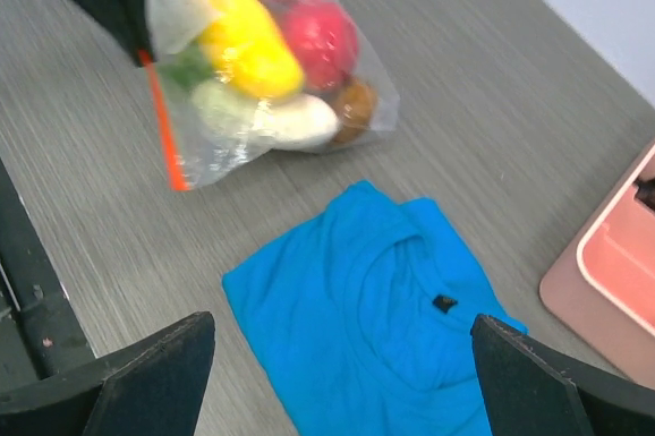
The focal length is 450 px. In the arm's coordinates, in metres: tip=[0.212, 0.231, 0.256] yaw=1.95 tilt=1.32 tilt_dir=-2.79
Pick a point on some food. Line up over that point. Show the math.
Food: at (252, 57)
Going straight down, the gripper lands at: (307, 414)
Offset right in the image ≈ -0.060 m
Offset up in the image ≈ 0.241 m
Image right, in the arm's axes = (cos(yaw), sin(yaw)) = (cos(1.95), sin(1.95)) = (-0.370, 0.929)
Image up, in the arm's axes = (-sin(yaw), cos(yaw)) = (-0.929, -0.370)
Move = offset right · image right + offset up · image up = -0.060 · (-0.370, 0.929) + 0.241 · (-0.929, -0.370) = (-0.202, -0.145) m
New position = tip + move = (0.212, 0.231) + (-0.202, -0.145) = (0.010, 0.086) m
Length of the move = √((-0.202)² + (-0.145)²) = 0.249 m
Lined up before moving (within 0.02 m)? 0.249 ≥ 0.02, so no
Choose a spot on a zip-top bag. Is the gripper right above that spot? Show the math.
Zip-top bag: at (229, 153)
Going straight down, the gripper lands at: (307, 414)
Offset right in the image ≈ -0.074 m
Offset up in the image ≈ 0.180 m
Image right, in the arm's axes = (cos(yaw), sin(yaw)) = (cos(1.95), sin(1.95)) = (-0.370, 0.929)
Image up, in the arm's axes = (-sin(yaw), cos(yaw)) = (-0.929, -0.370)
Move = offset right · image right + offset up · image up = -0.074 · (-0.370, 0.929) + 0.180 · (-0.929, -0.370) = (-0.140, -0.135) m
New position = tip + move = (0.212, 0.231) + (-0.140, -0.135) = (0.072, 0.096) m
Length of the move = √((-0.140)² + (-0.135)²) = 0.194 m
Lined up (within 0.02 m)? 0.194 ≥ 0.02, so no
